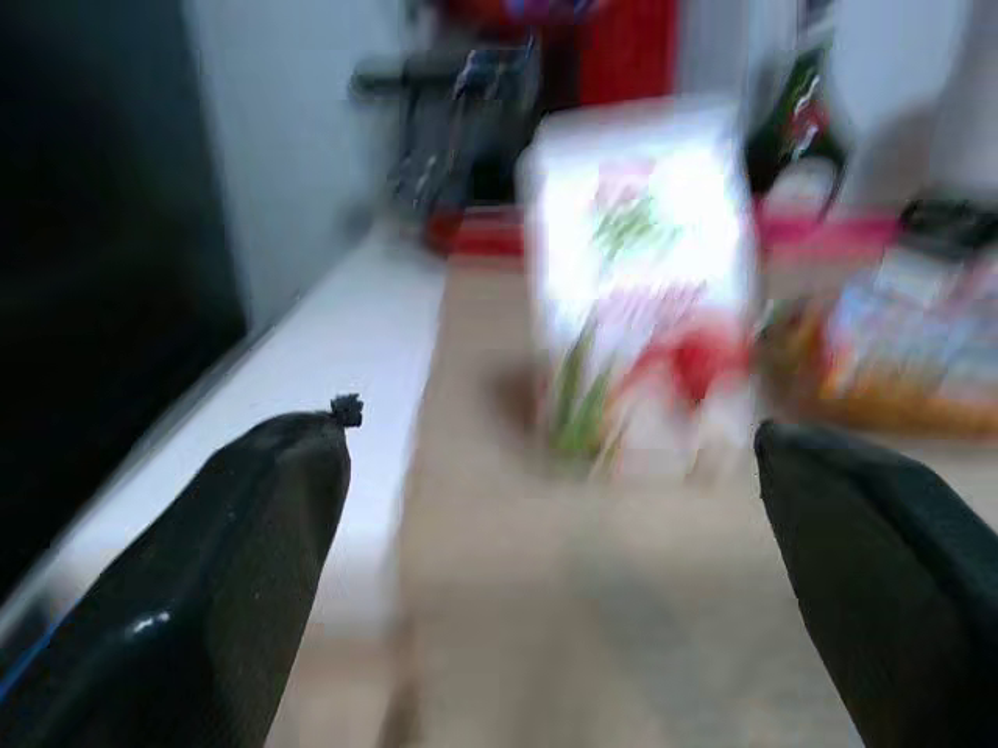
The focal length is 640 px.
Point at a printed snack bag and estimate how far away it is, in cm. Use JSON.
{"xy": [635, 194], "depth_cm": 21.5}
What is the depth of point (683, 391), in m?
0.213
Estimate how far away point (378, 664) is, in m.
0.227
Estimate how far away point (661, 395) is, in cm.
21.5
